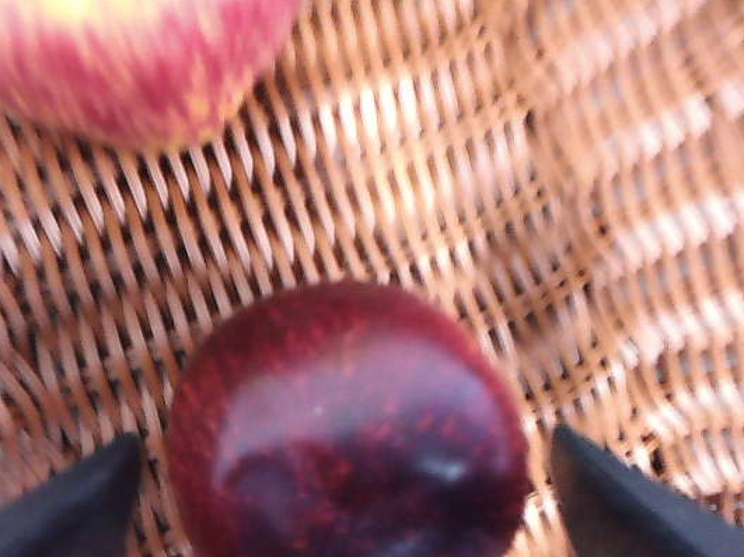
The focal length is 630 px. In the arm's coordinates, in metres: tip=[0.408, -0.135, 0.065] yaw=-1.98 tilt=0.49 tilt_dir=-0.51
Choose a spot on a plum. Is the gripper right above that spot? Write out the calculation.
Plum: pixel (349, 454)
Spot straight below the gripper: (353, 446)
Gap right in the image ≈ -0.002 m
Gap up in the image ≈ 0.002 m
Image right, in the arm's axes = (cos(yaw), sin(yaw)) = (cos(-1.98), sin(-1.98)) = (-0.398, -0.917)
Image up, in the arm's axes = (-sin(yaw), cos(yaw)) = (0.917, -0.398)
Move = gap right × image right + gap up × image up = -0.002 × (-0.398, -0.917) + 0.002 × (0.917, -0.398) = (0.003, 0.001) m
Goal = tip + move = (0.408, -0.135) + (0.003, 0.001) = (0.411, -0.134) m
Distance to move = √(0.003² + 0.001²) = 0.003 m
Lined up (within 0.02 m)? 0.003 < 0.02, so yes
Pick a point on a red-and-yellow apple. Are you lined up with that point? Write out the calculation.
Red-and-yellow apple: pixel (98, 41)
Spot straight below the gripper: (353, 446)
Gap right in the image ≈ -0.039 m
Gap up in the image ≈ 0.063 m
Image right, in the arm's axes = (cos(yaw), sin(yaw)) = (cos(-1.98), sin(-1.98)) = (-0.398, -0.917)
Image up, in the arm's axes = (-sin(yaw), cos(yaw)) = (0.917, -0.398)
Move = gap right × image right + gap up × image up = -0.039 × (-0.398, -0.917) + 0.063 × (0.917, -0.398) = (0.073, 0.011) m
Goal = tip + move = (0.408, -0.135) + (0.073, 0.011) = (0.481, -0.124) m
Distance to move = √(0.073² + 0.011²) = 0.074 m
Lined up (within 0.02 m)? 0.074 ≥ 0.02, so no
